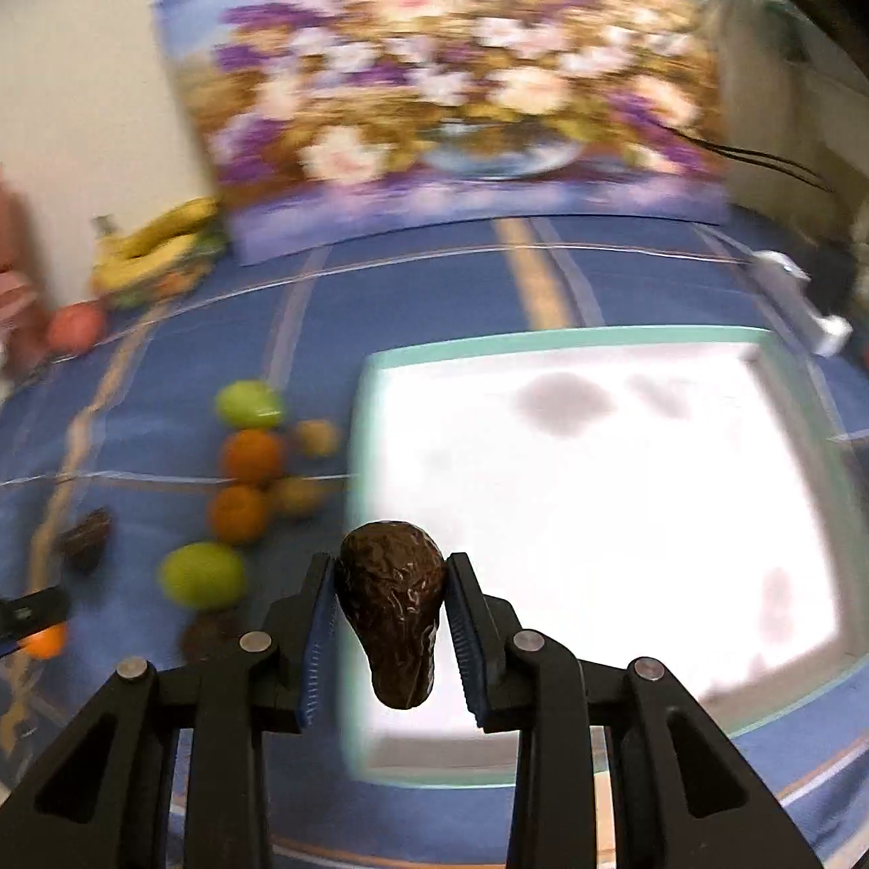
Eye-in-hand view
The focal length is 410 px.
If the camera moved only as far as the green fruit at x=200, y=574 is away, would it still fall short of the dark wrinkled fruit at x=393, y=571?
no

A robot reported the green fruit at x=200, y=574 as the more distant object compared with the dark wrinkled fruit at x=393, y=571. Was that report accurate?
yes

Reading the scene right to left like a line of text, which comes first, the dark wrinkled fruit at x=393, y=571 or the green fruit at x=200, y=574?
the dark wrinkled fruit

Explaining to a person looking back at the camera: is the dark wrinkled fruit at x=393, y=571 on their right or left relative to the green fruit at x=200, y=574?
left

